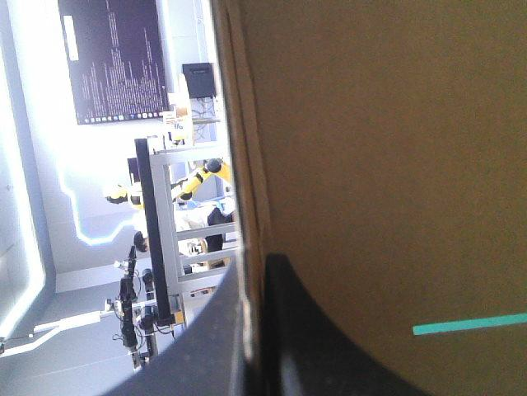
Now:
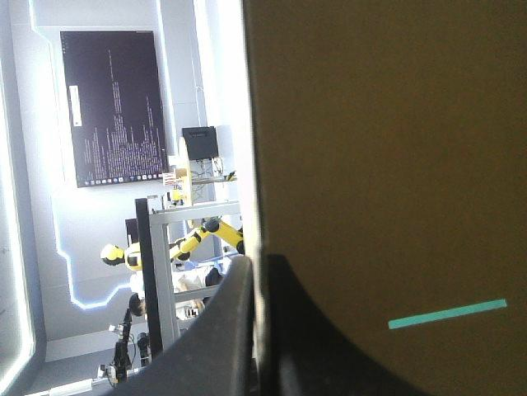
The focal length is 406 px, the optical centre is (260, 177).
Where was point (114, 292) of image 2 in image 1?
[118, 229]
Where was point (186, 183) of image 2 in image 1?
[187, 123]
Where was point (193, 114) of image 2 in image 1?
[194, 48]
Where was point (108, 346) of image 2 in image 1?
[114, 279]
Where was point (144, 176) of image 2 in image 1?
[144, 115]
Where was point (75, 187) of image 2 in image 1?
[75, 124]
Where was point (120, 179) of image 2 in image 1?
[120, 117]
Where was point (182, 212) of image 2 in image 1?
[183, 153]
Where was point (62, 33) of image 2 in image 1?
out of view
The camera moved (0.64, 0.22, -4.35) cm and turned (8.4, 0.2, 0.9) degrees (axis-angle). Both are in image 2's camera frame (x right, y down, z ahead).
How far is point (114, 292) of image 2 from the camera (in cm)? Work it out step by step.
Same point in image 1: (118, 229)
Lens distortion: small
With the camera's turn undone = (118, 229) rotated by (-8.4, -0.2, -0.9) degrees = (113, 294)
Disparity in y = 294 - 292 = 2 px, too small to triangulate
Estimated depth ≈ 471.6 cm
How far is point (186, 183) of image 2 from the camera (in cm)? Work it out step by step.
Same point in image 1: (187, 123)
Lens distortion: small
With the camera's turn undone = (187, 123) rotated by (-8.4, -0.2, -0.9) degrees = (186, 184)
Disparity in y = 184 - 183 = 1 px, too small to triangulate
Estimated depth ≈ 331.7 cm
